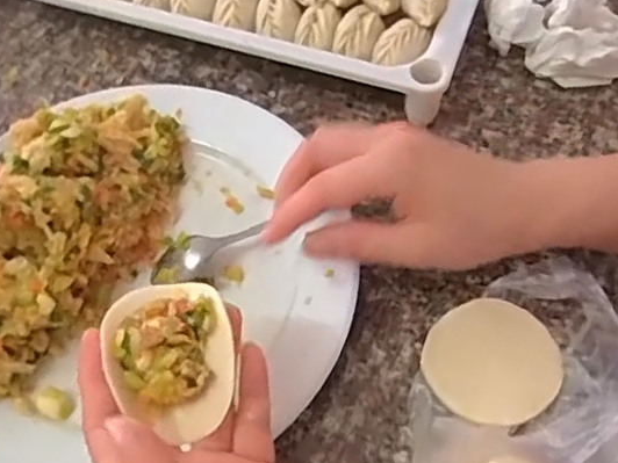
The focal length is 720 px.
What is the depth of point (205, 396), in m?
0.29
